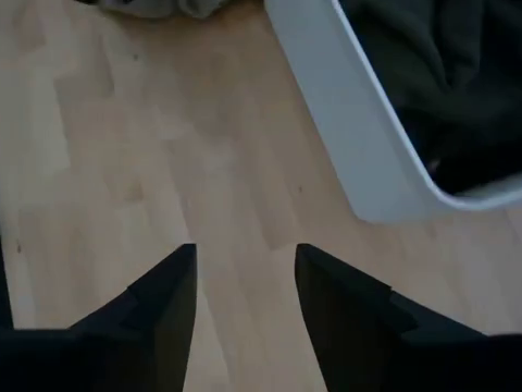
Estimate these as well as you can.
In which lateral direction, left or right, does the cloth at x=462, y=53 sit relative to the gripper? Right.
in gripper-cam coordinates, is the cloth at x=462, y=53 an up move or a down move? Up.
